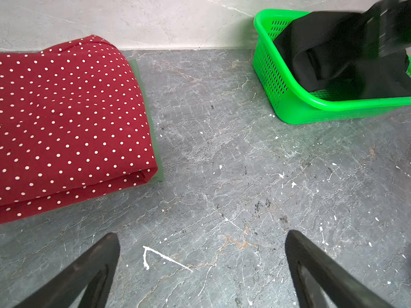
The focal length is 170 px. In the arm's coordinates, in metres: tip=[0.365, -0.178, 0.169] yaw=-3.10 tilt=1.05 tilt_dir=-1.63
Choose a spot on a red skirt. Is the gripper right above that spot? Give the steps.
Red skirt: at (50, 119)
Where the gripper would land: (183, 256)
Offset right in the picture ~ -0.170 m
Offset up in the picture ~ 0.126 m
Picture right, in the arm's axes = (cos(yaw), sin(yaw)) = (cos(-3.10), sin(-3.10)) = (-0.999, -0.042)
Picture up, in the arm's axes = (-sin(yaw), cos(yaw)) = (0.042, -0.999)
Move = offset right * picture right + offset up * picture up = -0.170 * (-0.999, -0.042) + 0.126 * (0.042, -0.999) = (0.175, -0.119) m
Target = tip + move = (0.365, -0.178) + (0.175, -0.119) = (0.540, -0.297) m
Distance to move = sqrt(0.175**2 + (-0.119)**2) = 0.212 m
Lined up (within 0.02 m)? 0.212 >= 0.02, so no
